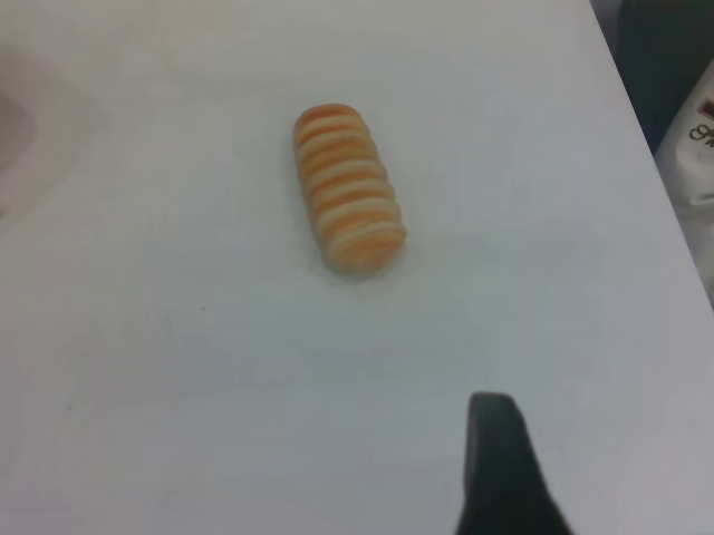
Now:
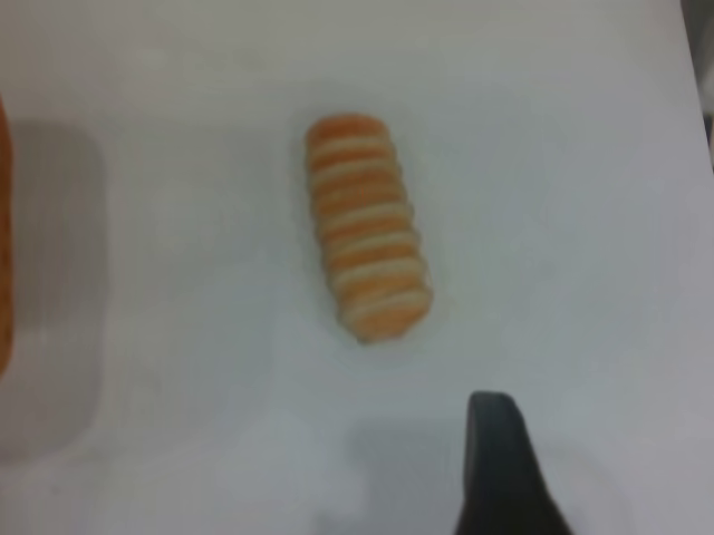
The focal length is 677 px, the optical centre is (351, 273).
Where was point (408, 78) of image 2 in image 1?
[380, 90]
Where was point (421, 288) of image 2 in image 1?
[395, 222]
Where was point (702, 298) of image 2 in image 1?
[653, 241]
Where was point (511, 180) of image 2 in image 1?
[472, 158]
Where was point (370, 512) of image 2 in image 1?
[359, 422]
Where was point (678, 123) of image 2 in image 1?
[613, 113]
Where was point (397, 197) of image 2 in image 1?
[371, 158]
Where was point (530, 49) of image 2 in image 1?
[480, 68]
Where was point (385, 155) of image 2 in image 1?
[359, 129]
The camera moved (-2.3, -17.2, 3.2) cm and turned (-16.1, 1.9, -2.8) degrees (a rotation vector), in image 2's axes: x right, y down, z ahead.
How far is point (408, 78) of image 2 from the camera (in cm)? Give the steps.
Match in image 1: (380, 90)
Lens distortion: small
Corrected for the turn = (380, 90) rotated by (16.1, -1.9, 2.8) degrees = (375, -136)
Parallax in y = -136 - 78 = -214 px
Pixels from centre = -136 - 273 = -409 px
Depth = (focal length × move down - pixels from centre × move ahead) / parallax = (677 × (-17.2) - (-409) × 3.2) / (-214) = (-11644.4 - (-1308.8)) / (-214) = -10335.6 / (-214) = 48.3 cm
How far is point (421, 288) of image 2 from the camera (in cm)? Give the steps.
Match in image 1: (395, 222)
Lens distortion: small
Corrected for the turn = (395, 222) rotated by (16.1, -1.9, 2.8) degrees = (382, 23)
Parallax in y = 23 - 288 = -265 px
Pixels from centre = 23 - 273 = -250 px
Depth = (focal length × move down - pixels from centre × move ahead) / parallax = (677 × (-17.2) - (-250) × 3.2) / (-265) = (-11644.4 - (-800)) / (-265) = -10844.4 / (-265) = 40.9 cm
